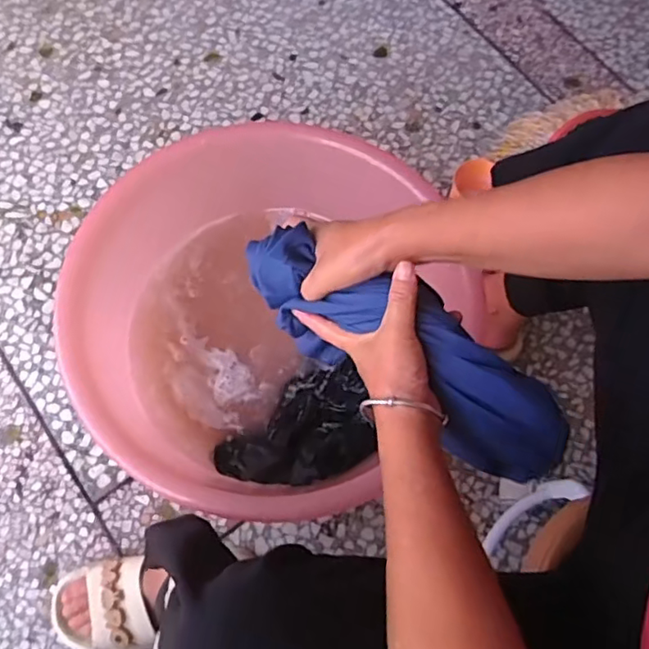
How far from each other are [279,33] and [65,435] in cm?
80.0

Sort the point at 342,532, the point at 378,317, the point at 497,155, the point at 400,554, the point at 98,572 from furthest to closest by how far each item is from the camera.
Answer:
the point at 497,155, the point at 342,532, the point at 98,572, the point at 378,317, the point at 400,554

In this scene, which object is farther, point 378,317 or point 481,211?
point 378,317

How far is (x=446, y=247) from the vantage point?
1.447ft

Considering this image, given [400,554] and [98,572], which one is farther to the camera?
[98,572]

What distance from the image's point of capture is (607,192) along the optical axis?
0.38 m

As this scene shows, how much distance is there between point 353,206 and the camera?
0.88 m

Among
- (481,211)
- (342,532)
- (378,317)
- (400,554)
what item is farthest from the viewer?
(342,532)

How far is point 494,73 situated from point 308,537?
873mm

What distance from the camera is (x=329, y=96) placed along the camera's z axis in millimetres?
1046

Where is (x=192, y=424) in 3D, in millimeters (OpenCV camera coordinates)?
(-175, 133, 777)

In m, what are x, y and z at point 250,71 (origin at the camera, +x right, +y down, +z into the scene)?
(-0.132, -0.449, 1.054)

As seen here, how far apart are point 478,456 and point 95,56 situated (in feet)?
3.18

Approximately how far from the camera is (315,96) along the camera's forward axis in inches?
41.13

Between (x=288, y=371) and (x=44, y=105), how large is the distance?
64.2 cm

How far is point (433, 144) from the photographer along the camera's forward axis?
3.358 feet

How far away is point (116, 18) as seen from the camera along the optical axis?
109.1 cm

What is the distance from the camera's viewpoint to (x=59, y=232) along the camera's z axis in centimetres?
91.7

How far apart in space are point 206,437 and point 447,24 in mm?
893

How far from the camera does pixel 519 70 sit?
1100mm

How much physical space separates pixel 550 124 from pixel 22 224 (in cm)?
85.2

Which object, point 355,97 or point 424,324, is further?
point 355,97

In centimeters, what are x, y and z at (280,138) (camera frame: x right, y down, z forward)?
(-5.9, -25.1, 79.9)
